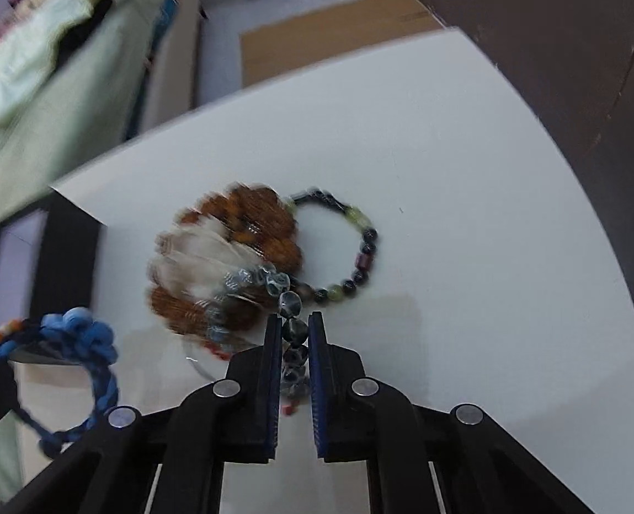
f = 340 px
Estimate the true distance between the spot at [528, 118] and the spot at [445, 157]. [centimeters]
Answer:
7.1 cm
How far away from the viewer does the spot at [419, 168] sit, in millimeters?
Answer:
I'd say 185 mm.
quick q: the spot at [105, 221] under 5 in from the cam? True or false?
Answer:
false
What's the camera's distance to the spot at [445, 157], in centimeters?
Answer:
About 18.3 cm from the camera.
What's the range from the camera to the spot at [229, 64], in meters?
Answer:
Roughly 1.024 m from the viewpoint.
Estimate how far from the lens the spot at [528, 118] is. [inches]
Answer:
It's about 6.9 in away.
